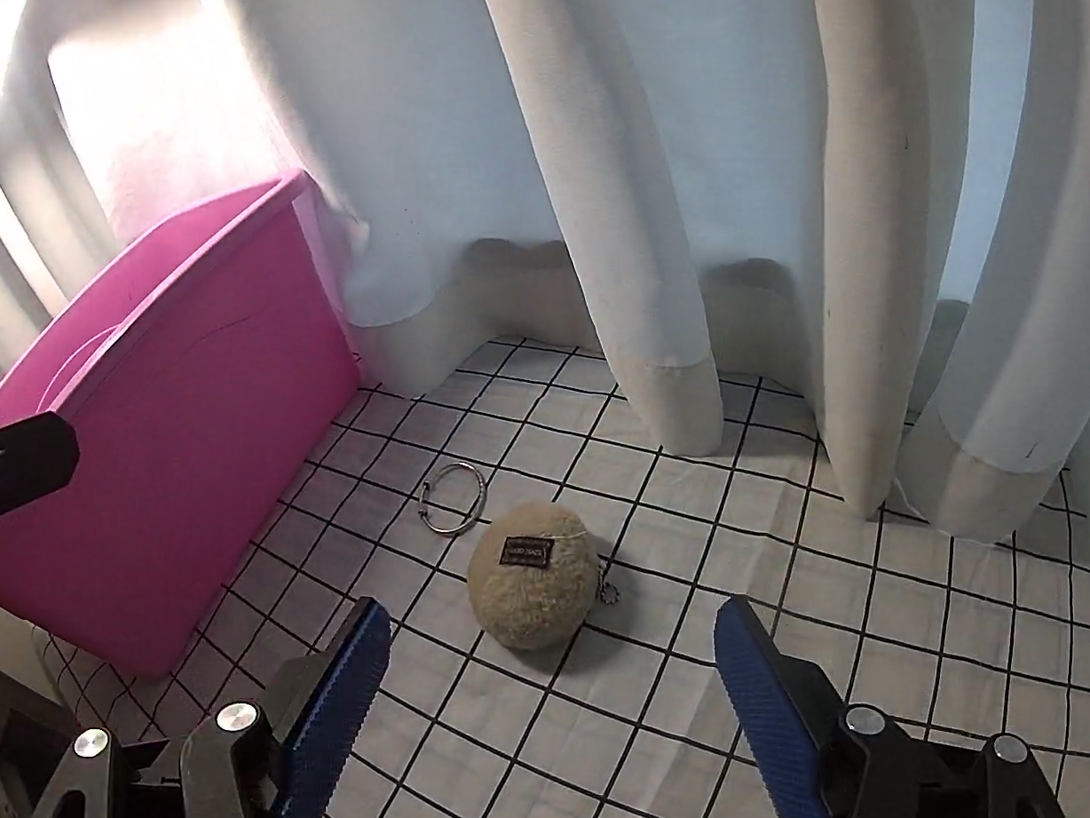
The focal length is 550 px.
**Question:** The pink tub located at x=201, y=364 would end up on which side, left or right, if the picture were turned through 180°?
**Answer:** right

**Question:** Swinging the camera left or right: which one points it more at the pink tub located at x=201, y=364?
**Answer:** left

